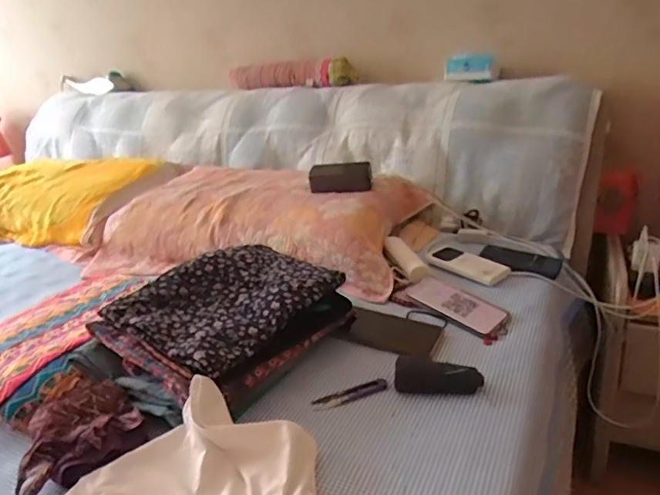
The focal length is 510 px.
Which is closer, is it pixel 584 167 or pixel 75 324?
pixel 75 324

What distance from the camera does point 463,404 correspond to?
25.10 inches

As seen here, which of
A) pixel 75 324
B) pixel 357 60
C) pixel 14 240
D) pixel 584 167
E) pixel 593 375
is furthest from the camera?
pixel 357 60

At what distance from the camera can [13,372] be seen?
63.9 centimetres

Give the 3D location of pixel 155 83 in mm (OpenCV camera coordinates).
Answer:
(-728, -683, 2123)

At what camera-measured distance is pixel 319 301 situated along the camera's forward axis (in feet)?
2.37

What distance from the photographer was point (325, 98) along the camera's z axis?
4.511 feet

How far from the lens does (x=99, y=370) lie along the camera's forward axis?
2.147ft

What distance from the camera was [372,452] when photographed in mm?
584

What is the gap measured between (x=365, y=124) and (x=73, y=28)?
1.38m

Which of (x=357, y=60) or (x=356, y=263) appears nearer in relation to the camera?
(x=356, y=263)

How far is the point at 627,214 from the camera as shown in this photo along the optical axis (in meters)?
1.18

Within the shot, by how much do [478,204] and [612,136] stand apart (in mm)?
391

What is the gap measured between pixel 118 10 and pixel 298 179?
128.4cm

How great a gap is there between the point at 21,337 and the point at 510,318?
2.395 ft

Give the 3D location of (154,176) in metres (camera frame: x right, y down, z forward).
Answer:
(-0.476, -0.193, 1.382)

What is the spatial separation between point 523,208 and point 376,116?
0.40 m

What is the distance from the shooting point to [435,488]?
0.55m

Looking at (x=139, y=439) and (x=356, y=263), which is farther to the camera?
(x=356, y=263)

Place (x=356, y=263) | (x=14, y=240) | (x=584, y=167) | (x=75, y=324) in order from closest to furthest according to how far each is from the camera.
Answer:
(x=75, y=324), (x=356, y=263), (x=584, y=167), (x=14, y=240)

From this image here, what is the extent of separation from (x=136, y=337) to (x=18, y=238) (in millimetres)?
826

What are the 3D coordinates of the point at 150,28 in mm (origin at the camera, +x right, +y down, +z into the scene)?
(-678, -826, 1926)

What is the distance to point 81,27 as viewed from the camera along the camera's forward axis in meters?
1.93
